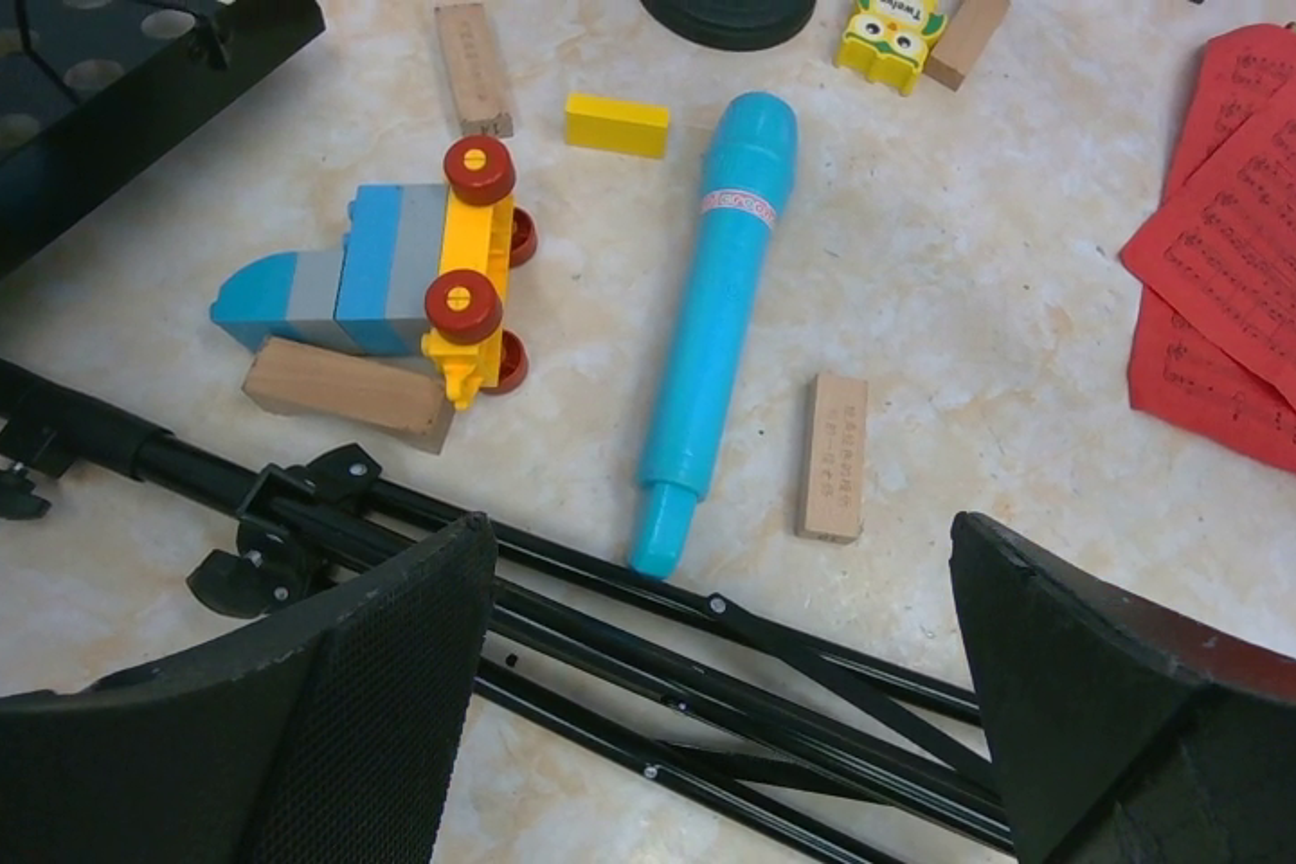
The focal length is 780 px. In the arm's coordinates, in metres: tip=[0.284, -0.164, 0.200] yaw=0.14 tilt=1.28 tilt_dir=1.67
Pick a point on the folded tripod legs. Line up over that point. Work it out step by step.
Folded tripod legs: at (650, 677)
Spot straight below the gripper: (664, 643)
Error right in the picture ~ -0.005 m
Error up in the picture ~ -0.012 m
Picture right, in the arm's axes = (cos(yaw), sin(yaw)) = (cos(0.14), sin(0.14)) = (0.990, 0.140)
Picture up, in the arm's axes = (-sin(yaw), cos(yaw)) = (-0.140, 0.990)
Move = error right * picture right + error up * picture up = -0.005 * (0.990, 0.140) + (-0.012) * (-0.140, 0.990) = (-0.003, -0.013) m
Target = tip + move = (0.284, -0.164) + (-0.003, -0.013) = (0.281, -0.177) m
Distance to move = sqrt((-0.003)**2 + (-0.013)**2) = 0.013 m
Already lined up (within 0.02 m)? 0.013 < 0.02, so yes
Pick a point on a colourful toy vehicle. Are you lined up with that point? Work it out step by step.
Colourful toy vehicle: at (398, 270)
Spot straight below the gripper: (664, 643)
Error right in the picture ~ -0.112 m
Error up in the picture ~ 0.140 m
Picture right, in the arm's axes = (cos(yaw), sin(yaw)) = (cos(0.14), sin(0.14)) = (0.990, 0.140)
Picture up, in the arm's axes = (-sin(yaw), cos(yaw)) = (-0.140, 0.990)
Move = error right * picture right + error up * picture up = -0.112 * (0.990, 0.140) + 0.140 * (-0.140, 0.990) = (-0.130, 0.123) m
Target = tip + move = (0.284, -0.164) + (-0.130, 0.123) = (0.154, -0.041) m
Distance to move = sqrt((-0.130)**2 + 0.123**2) = 0.179 m
Lined up (within 0.02 m)? 0.179 >= 0.02, so no
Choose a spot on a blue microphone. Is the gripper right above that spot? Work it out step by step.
Blue microphone: at (711, 306)
Spot straight below the gripper: (664, 643)
Error right in the picture ~ 0.016 m
Error up in the picture ~ 0.143 m
Picture right, in the arm's axes = (cos(yaw), sin(yaw)) = (cos(0.14), sin(0.14)) = (0.990, 0.140)
Picture up, in the arm's axes = (-sin(yaw), cos(yaw)) = (-0.140, 0.990)
Move = error right * picture right + error up * picture up = 0.016 * (0.990, 0.140) + 0.143 * (-0.140, 0.990) = (-0.004, 0.144) m
Target = tip + move = (0.284, -0.164) + (-0.004, 0.144) = (0.280, -0.020) m
Distance to move = sqrt((-0.004)**2 + 0.144**2) = 0.144 m
Lined up (within 0.02 m)? 0.144 >= 0.02, so no
